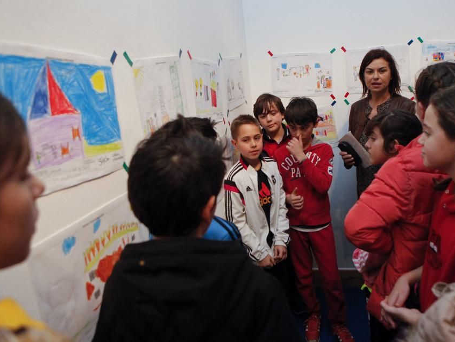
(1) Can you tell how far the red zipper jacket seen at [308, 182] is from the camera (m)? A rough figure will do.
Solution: Roughly 2.1m.
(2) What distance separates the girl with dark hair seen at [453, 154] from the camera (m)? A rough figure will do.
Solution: I'd say 1.1m.
